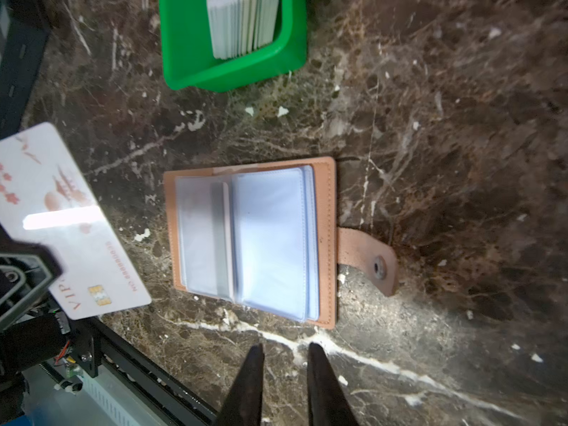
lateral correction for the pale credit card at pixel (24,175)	Left by 0.111 meters.
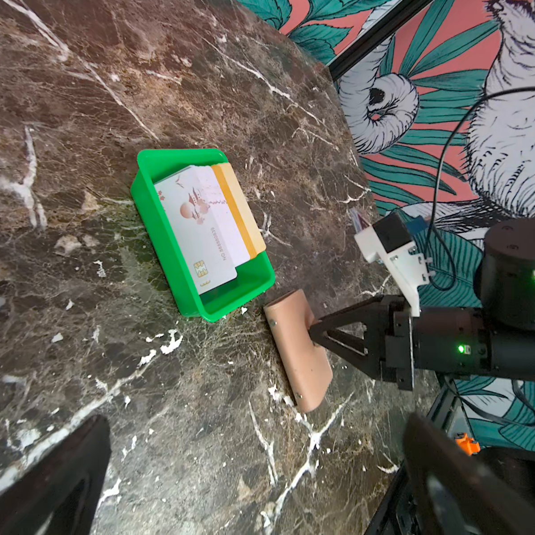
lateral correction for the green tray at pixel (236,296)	Left by 0.011 meters.
